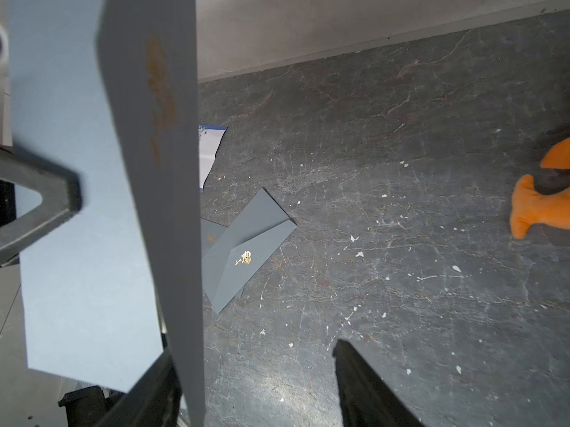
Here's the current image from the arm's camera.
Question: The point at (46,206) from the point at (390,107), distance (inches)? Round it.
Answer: approximately 18in

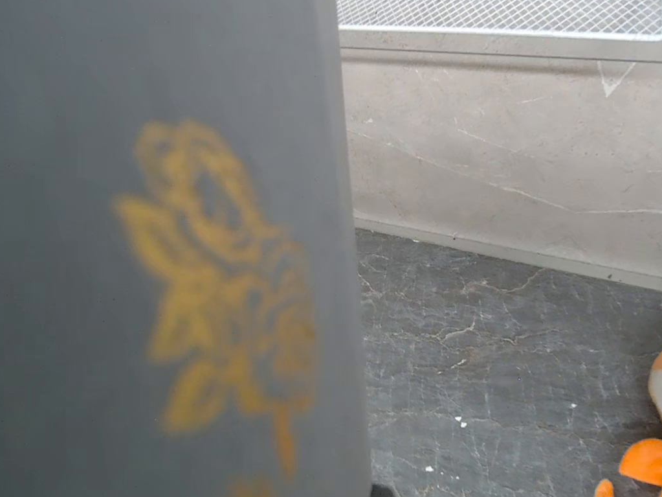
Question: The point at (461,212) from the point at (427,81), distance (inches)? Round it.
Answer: approximately 7in

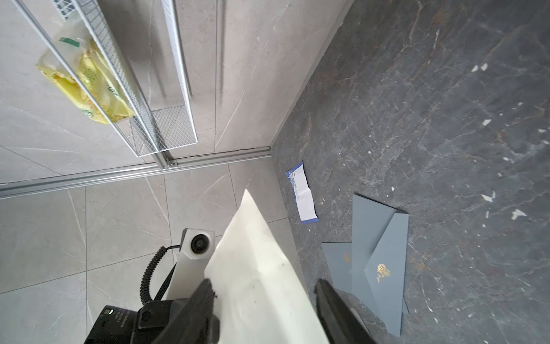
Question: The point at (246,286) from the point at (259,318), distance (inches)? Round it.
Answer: approximately 1in

